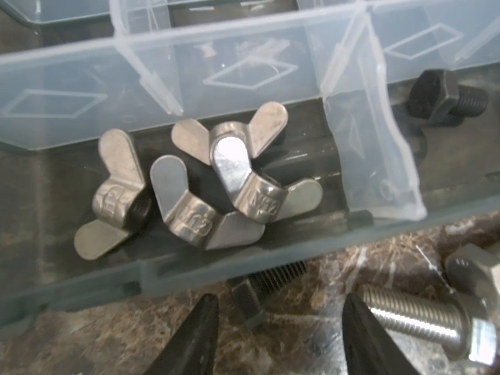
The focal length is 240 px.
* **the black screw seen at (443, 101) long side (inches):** 1.3
